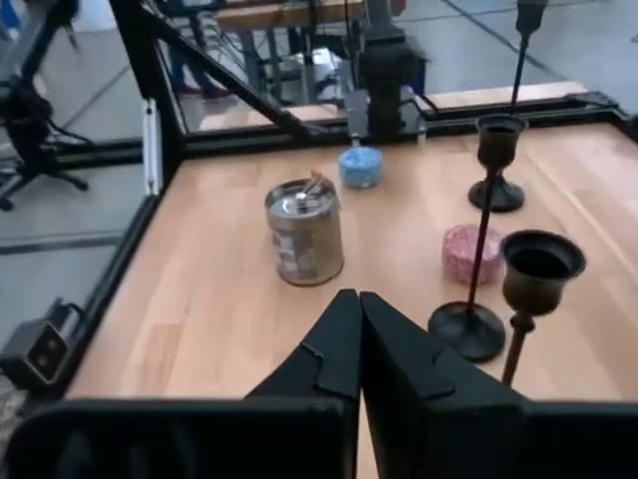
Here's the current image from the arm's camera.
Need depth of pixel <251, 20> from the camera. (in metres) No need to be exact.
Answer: Depth: 1.74 m.
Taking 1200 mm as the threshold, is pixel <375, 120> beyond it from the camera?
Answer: No.
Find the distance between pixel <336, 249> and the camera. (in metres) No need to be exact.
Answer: Somewhere near 0.46 m.
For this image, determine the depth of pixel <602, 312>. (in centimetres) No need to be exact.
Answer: That's 40 cm.
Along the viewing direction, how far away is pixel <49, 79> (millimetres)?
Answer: About 3467 mm.
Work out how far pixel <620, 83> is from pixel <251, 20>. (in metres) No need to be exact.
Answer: That's roughly 2.55 m.
